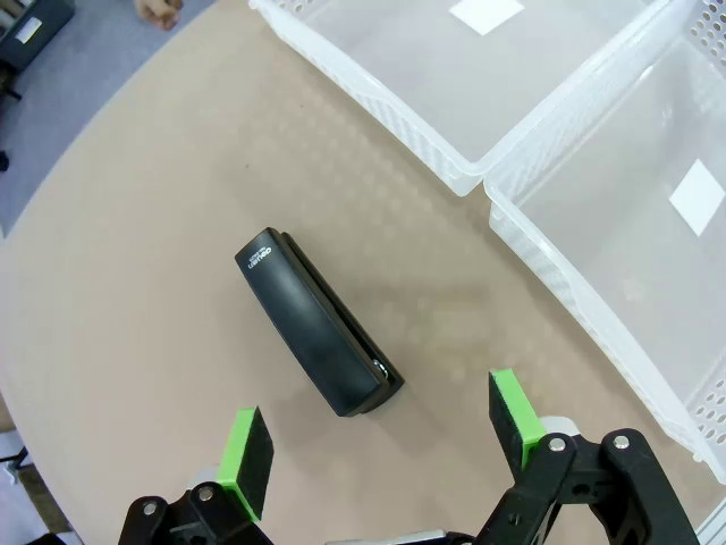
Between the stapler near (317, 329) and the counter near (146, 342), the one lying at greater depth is the counter.
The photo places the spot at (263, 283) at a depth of 0.224 m.
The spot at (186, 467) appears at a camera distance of 0.243 m.
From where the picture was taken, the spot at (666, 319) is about 0.237 m away.
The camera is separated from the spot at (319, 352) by 0.212 m.
